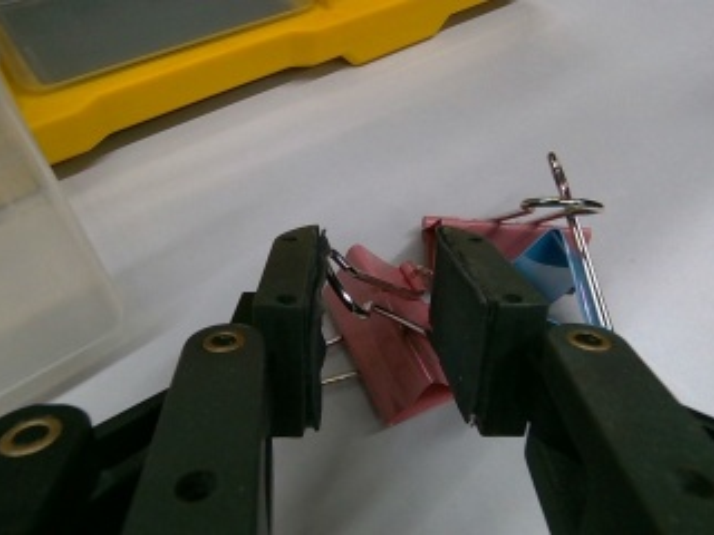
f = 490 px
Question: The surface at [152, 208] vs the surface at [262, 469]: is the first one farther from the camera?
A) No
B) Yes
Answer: B) Yes

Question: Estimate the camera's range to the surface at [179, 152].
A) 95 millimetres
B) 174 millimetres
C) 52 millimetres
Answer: B) 174 millimetres

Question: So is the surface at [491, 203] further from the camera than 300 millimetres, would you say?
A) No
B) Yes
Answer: A) No

